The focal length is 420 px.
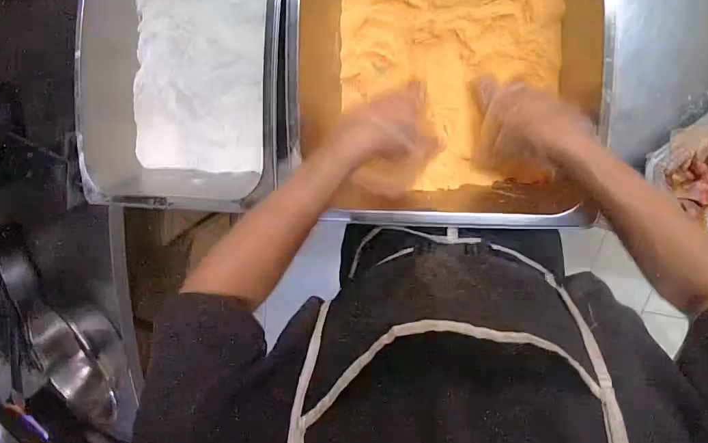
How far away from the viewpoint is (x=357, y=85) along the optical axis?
0.52 meters

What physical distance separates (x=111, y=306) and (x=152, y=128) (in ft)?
1.19

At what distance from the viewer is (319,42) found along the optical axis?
489 mm

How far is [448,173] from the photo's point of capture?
47.5 cm

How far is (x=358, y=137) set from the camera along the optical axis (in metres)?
0.39

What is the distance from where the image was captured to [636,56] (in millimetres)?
445

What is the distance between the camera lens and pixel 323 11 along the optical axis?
476 mm

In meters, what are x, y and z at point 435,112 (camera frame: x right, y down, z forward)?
(0.096, -0.132, 0.489)

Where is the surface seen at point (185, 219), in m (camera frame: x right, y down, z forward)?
(-0.426, -0.005, 0.992)

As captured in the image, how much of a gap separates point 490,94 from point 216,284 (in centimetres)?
35.1

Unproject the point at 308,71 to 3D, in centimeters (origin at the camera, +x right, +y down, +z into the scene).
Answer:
(-6.3, -18.7, 50.5)

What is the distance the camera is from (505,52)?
465 millimetres

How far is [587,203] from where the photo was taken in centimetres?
36.2

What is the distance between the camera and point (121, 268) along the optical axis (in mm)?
702
